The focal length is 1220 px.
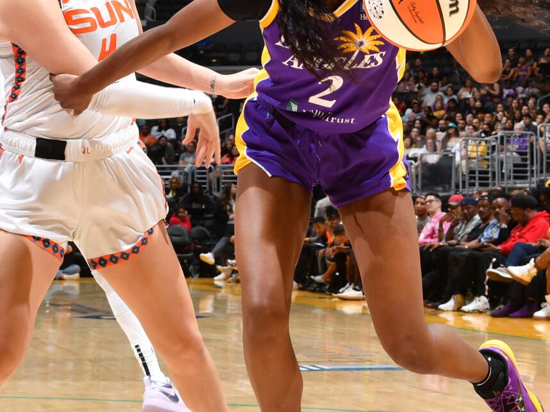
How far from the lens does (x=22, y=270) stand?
3752 millimetres

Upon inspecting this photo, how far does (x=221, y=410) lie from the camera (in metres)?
4.01

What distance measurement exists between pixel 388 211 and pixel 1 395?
372 cm

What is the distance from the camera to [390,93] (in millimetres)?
3628

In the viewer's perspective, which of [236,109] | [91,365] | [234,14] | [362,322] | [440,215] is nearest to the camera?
[234,14]

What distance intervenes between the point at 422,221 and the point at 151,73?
1204 cm

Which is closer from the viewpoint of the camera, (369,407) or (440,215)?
(369,407)

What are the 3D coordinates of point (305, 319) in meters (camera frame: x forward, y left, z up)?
(11.85, -0.30, -1.10)

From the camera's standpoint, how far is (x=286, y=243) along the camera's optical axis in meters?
3.57

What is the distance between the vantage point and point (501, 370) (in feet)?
12.9

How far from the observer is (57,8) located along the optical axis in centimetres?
374

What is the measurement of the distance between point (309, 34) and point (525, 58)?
73.8 feet

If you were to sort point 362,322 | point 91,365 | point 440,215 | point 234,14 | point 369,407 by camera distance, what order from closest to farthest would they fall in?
point 234,14
point 369,407
point 91,365
point 362,322
point 440,215

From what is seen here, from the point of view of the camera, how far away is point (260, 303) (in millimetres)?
3441

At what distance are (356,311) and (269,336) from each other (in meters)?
9.35

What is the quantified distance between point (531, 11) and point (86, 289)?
42.4 feet

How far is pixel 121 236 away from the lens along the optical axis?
3.85 meters

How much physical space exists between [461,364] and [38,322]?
25.3 ft

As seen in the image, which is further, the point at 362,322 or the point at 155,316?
the point at 362,322

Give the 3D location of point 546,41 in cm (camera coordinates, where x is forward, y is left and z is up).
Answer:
(2807, -631, 383)

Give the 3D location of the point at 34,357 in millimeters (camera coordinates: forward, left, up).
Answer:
(8451, 1654, -1046)

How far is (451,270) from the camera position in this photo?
13085 mm

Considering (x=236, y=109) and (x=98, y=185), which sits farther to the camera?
(x=236, y=109)
